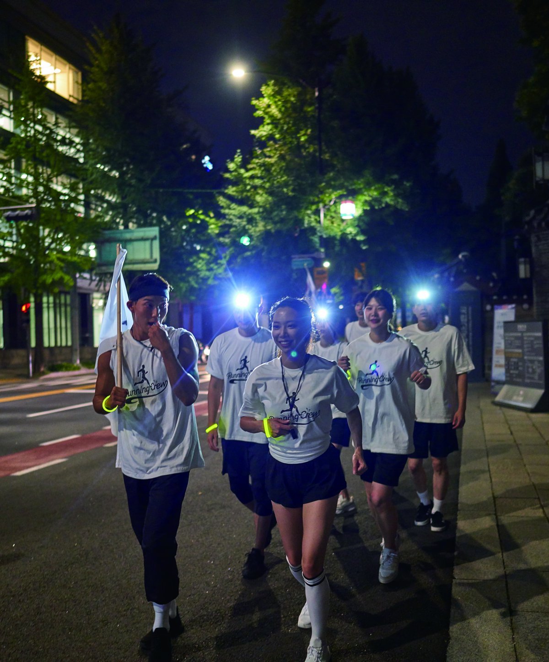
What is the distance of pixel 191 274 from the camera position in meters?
33.3

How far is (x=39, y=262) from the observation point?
27875 mm

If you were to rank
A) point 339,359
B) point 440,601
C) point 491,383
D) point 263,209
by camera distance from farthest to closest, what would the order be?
point 263,209, point 491,383, point 339,359, point 440,601

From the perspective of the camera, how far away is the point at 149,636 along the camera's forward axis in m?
3.73

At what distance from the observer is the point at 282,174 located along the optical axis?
1059 inches

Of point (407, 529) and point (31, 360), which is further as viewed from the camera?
point (31, 360)

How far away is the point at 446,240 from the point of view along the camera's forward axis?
43.0m

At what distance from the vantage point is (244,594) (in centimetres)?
441

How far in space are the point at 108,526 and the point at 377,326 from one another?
3137 millimetres

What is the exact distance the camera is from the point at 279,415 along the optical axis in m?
3.69

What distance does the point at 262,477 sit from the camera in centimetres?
497

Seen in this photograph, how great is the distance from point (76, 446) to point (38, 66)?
23.6 meters

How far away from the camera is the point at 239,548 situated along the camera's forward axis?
539 cm

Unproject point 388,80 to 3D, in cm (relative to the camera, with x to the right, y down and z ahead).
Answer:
(636, -1396, 3728)

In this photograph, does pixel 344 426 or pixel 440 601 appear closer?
pixel 440 601

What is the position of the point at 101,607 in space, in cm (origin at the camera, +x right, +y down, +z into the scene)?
(-108, 173, 420)

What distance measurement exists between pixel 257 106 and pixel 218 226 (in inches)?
237

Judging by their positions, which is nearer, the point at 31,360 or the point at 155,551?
the point at 155,551

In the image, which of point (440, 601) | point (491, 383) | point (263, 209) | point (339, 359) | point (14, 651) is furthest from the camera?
point (263, 209)

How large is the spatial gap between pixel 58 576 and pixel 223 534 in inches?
58.0

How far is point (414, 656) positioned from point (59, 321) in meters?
36.1

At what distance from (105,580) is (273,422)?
6.87ft

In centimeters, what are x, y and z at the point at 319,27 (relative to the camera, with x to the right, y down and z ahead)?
(212, -1442, 3183)
